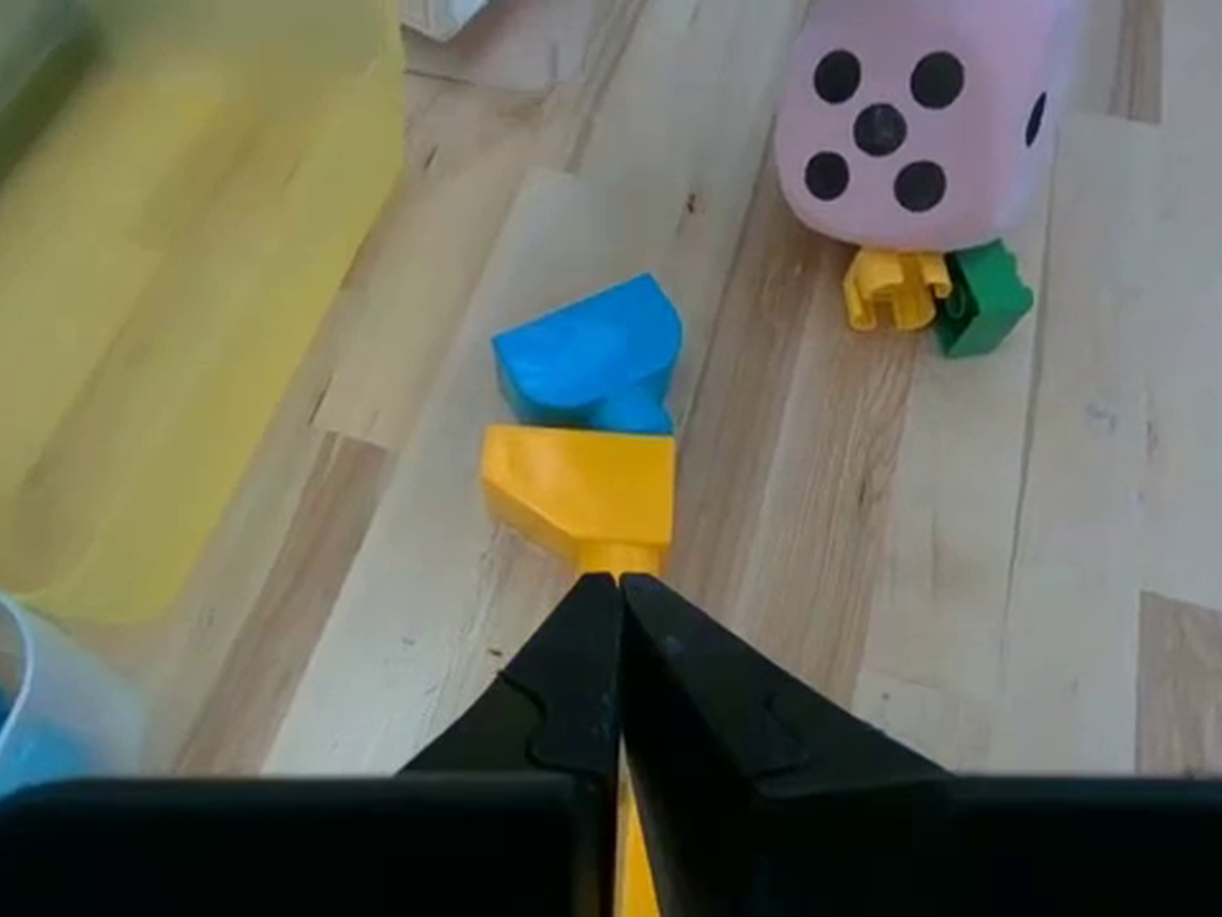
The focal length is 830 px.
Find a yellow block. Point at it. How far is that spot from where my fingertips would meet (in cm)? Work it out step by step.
Where the fingertips would meet: pixel (626, 611), depth ≈ 11.0 cm
Yellow block: pixel (579, 485), depth ≈ 26.6 cm
Forward = object depth − fingertip depth = 26.6 − 11.0 = 15.6 cm
Right of the fingertips ≈ -0.1 cm
Down from the fingertips ≈ -1.3 cm
Total distance = √(forward² + right² + down²) = √(15.6² + (-0.1)² + (-1.3)²) = 15.7 cm
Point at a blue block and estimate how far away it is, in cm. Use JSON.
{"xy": [586, 355], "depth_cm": 28.8}
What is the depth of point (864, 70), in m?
0.276
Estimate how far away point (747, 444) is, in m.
0.307
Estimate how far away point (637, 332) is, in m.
0.292
